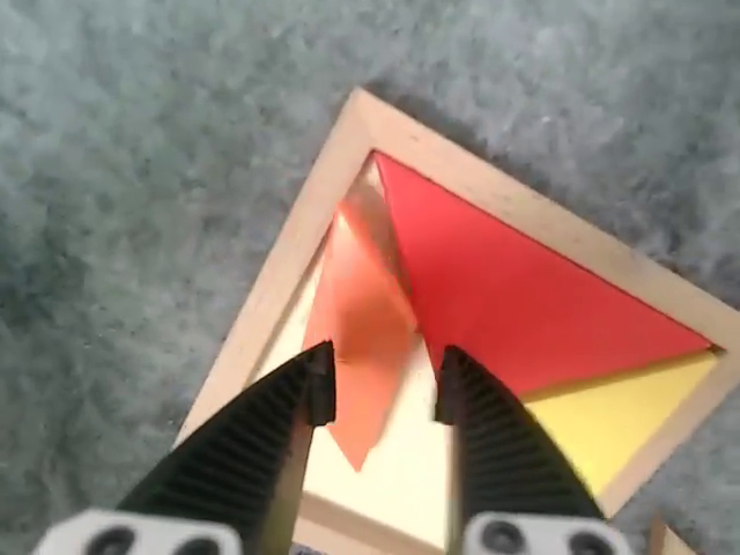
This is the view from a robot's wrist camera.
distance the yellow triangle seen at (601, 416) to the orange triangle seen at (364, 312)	0.069m
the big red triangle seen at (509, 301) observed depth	0.126m
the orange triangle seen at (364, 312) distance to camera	0.128m
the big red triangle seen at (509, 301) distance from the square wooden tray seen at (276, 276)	0.057m
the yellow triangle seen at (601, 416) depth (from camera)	0.138m
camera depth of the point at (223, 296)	0.138m
